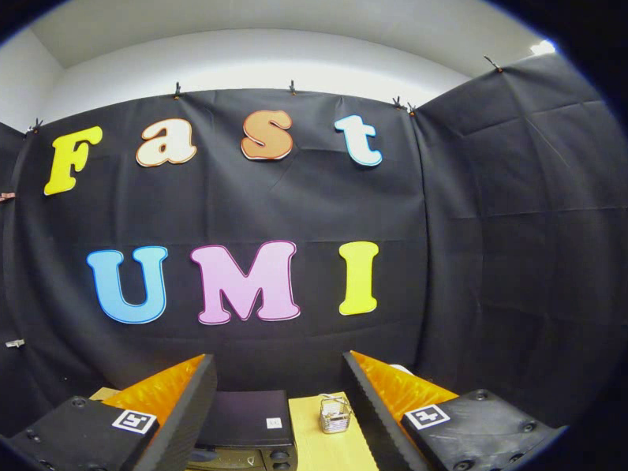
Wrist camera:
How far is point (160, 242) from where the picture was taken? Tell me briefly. 30.2 inches or so.
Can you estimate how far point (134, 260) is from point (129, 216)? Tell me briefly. Roughly 7.3 inches.
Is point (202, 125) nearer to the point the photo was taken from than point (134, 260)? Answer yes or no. no
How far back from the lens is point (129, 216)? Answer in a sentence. That's 29.3 inches.
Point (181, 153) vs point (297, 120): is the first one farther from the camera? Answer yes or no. no
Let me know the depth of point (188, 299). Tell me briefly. Estimated at 30.1 inches.
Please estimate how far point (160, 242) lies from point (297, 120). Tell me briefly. Close to 30.4 inches.
